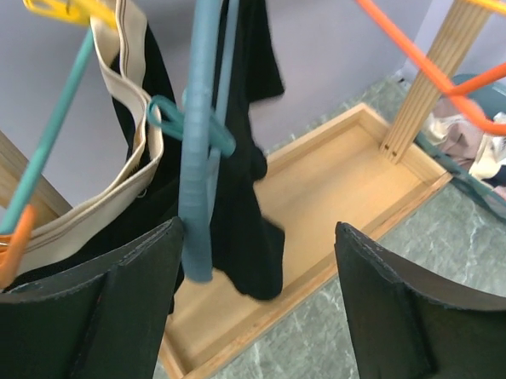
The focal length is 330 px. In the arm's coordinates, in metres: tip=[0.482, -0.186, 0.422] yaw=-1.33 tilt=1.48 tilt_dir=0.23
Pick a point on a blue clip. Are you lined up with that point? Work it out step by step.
Blue clip: at (222, 140)
Where the gripper would land if it went straight down: (255, 358)
Error right in the picture ≈ -0.021 m
Error up in the picture ≈ 0.057 m
Picture right, in the arm's axes = (cos(yaw), sin(yaw)) = (cos(-1.33), sin(-1.33)) = (0.238, -0.971)
Picture up, in the arm's axes = (-sin(yaw), cos(yaw)) = (0.971, 0.238)
Move = error right * picture right + error up * picture up = -0.021 * (0.238, -0.971) + 0.057 * (0.971, 0.238) = (0.050, 0.034) m
New position = tip + move = (0.482, -0.186) + (0.050, 0.034) = (0.532, -0.152) m
Length of the move = sqrt(0.050^2 + 0.034^2) = 0.060 m
Lined up (within 0.02 m)? 0.060 >= 0.02, so no
